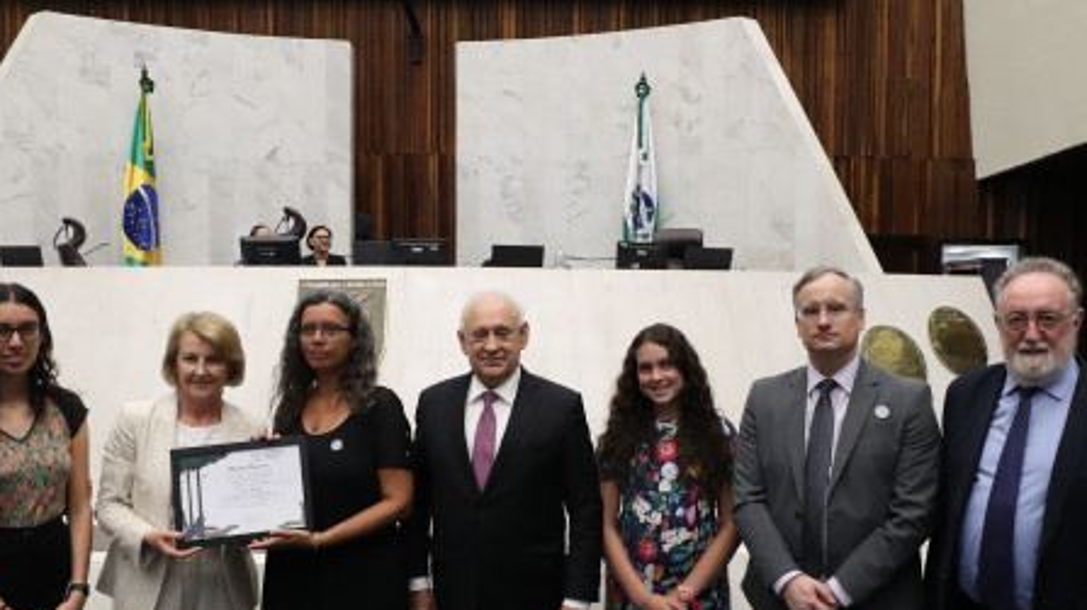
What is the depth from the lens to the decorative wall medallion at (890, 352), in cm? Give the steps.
Edge pixels: (863, 337), (927, 365)
Actual span across the view ≈ 33.7 cm
Span in pixels = √((927 − 863)² + (365 − 337)²) = 70 px
Focal length ≈ 1090 px
Depth = focal length × actual span ÷ span in pixels = 1090 × 33.7 ÷ 70 = 524.8 cm
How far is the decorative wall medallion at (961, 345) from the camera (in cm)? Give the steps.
Edge pixels: (956, 308), (956, 375)
Actual span across the view ≈ 34.6 cm
Span in pixels = 375 − 308 = 67 px
Depth = focal length × actual span ÷ span in pixels = 1090 × 34.6 ÷ 67 = 562.9 cm
